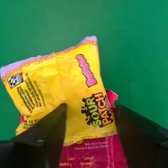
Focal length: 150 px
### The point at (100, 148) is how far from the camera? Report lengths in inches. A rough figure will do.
4 inches

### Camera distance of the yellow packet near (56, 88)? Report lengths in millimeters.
102 millimeters

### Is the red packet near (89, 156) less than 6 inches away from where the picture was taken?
yes

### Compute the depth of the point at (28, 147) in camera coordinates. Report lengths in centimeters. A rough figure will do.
4 centimeters

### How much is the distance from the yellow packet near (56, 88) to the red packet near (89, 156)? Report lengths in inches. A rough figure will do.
2 inches

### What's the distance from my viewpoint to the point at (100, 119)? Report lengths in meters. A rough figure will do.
0.10 meters

